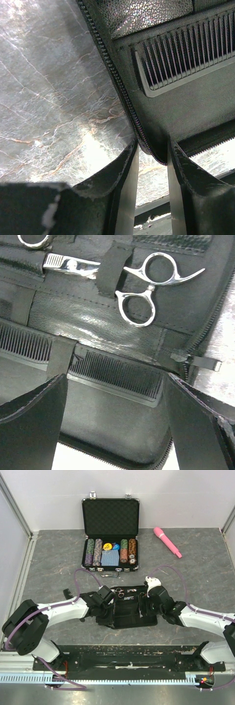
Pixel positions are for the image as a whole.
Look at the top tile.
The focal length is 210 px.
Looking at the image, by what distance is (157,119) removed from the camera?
13.0 centimetres

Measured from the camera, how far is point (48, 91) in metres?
0.116

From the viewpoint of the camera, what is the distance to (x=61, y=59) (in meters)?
0.108

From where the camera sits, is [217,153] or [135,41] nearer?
[135,41]

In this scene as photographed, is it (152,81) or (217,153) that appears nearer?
(152,81)

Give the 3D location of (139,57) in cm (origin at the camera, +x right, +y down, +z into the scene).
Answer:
(1.1, -2.9, 10.2)

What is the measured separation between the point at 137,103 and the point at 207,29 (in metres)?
0.053

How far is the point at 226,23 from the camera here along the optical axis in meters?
0.098

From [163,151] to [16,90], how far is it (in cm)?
9.4

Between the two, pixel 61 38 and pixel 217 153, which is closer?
pixel 61 38

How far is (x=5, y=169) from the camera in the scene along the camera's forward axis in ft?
0.468

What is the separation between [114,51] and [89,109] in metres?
0.042

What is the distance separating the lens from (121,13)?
9.2cm

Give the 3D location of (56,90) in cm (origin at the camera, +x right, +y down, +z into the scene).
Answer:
(-3.1, -1.4, 11.7)

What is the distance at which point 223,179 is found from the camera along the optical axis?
0.208 metres

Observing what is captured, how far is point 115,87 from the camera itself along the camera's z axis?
0.352 ft

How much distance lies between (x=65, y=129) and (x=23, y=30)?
56 millimetres
